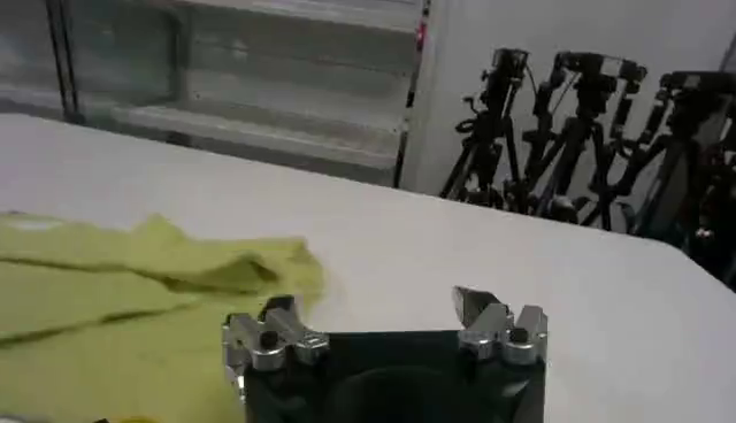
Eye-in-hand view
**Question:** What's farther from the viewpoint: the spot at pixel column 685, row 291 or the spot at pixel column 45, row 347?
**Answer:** spot at pixel column 685, row 291

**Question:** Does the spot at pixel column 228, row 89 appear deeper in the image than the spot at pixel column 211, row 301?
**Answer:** Yes.

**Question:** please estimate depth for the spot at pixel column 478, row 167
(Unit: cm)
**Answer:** 106.9

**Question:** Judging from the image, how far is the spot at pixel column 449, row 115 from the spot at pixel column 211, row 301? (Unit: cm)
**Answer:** 134.2

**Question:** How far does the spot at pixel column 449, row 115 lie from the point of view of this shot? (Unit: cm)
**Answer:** 148.9

